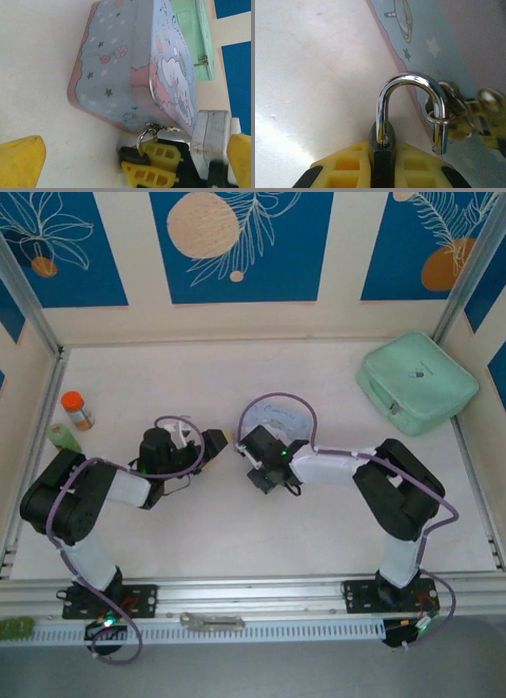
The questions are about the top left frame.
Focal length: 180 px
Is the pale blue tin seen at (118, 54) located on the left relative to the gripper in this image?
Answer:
yep
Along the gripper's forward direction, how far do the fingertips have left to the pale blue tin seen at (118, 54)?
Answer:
around 6.6 centimetres
